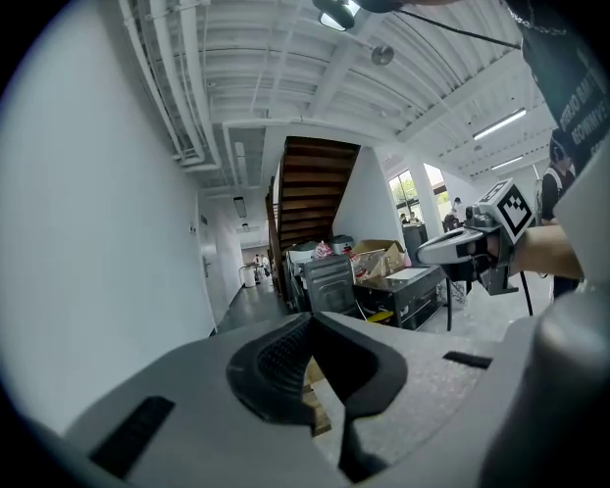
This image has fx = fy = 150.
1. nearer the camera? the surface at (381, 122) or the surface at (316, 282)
The surface at (316, 282)
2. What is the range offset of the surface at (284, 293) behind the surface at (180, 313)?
2.1m
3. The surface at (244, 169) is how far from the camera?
2.1m
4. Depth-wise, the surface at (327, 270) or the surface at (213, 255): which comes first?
The surface at (327, 270)
